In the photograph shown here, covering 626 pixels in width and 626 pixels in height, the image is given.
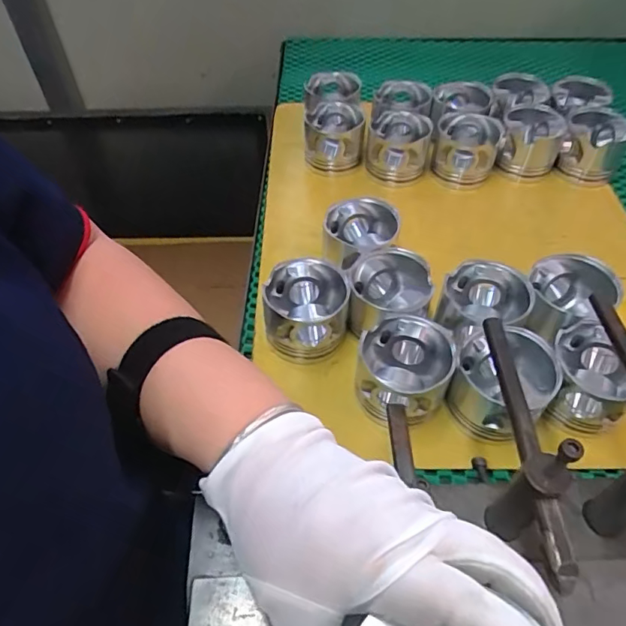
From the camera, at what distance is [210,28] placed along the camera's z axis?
1.25 m

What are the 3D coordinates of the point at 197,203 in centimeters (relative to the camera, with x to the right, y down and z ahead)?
(-30.1, -28.5, 131.7)

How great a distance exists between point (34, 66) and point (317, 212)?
107.9cm

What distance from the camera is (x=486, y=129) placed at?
726 millimetres

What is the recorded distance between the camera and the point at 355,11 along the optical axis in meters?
0.89

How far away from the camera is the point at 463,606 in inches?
7.34

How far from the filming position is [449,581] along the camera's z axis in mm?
195

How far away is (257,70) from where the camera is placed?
123.4 cm

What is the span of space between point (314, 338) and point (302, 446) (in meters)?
0.27

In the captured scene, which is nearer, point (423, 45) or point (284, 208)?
point (284, 208)

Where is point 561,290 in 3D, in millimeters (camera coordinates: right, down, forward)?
(271, -25, 554)

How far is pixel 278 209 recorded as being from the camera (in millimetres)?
714

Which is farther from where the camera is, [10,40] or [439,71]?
[10,40]

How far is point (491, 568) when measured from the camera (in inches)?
8.08

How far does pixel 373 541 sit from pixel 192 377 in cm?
12.0

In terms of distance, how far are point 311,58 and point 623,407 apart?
2.914 feet

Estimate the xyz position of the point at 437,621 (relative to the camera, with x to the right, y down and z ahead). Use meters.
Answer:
(0.046, 0.113, 0.187)

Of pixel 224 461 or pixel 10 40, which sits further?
pixel 10 40

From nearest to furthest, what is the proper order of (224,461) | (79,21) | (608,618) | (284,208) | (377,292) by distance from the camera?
1. (224,461)
2. (608,618)
3. (377,292)
4. (284,208)
5. (79,21)

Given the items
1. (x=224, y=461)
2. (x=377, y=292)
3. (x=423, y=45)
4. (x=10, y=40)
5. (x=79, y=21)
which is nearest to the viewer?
(x=224, y=461)

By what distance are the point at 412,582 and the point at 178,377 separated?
5.77 inches

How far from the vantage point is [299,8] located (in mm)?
1017

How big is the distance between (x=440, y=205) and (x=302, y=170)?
0.21m
